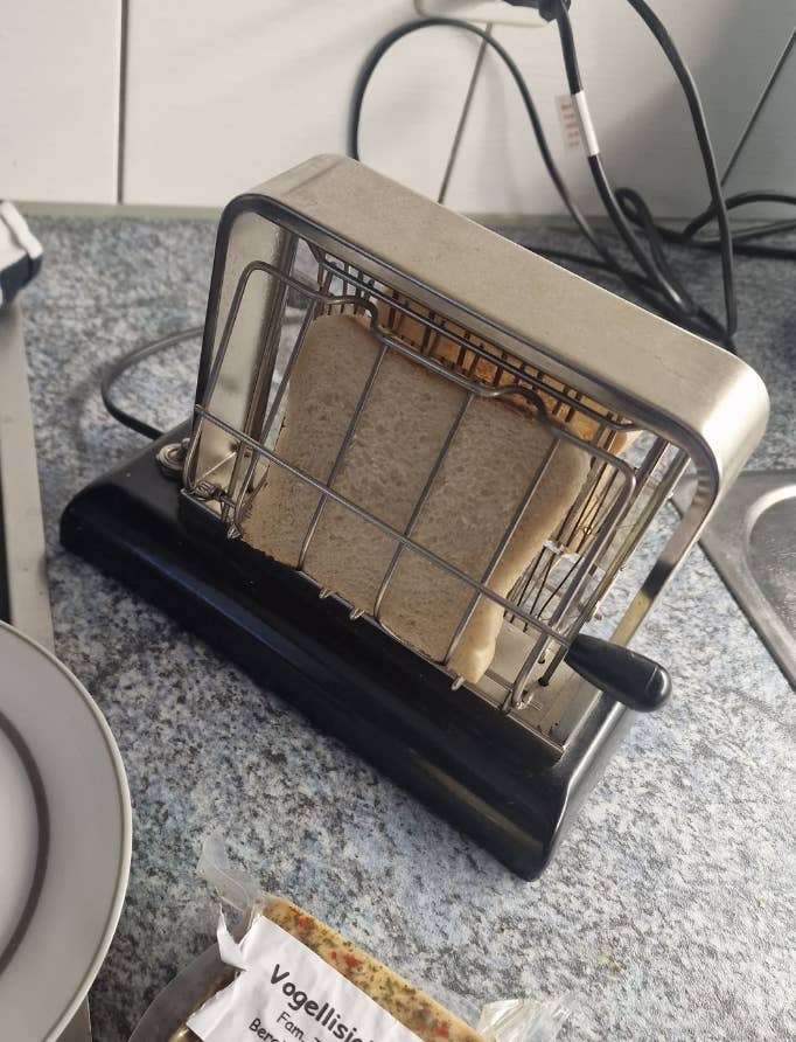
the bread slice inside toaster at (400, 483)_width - 96mm
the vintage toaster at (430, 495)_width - 253mm
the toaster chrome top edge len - 183mm
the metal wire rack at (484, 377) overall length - 177mm
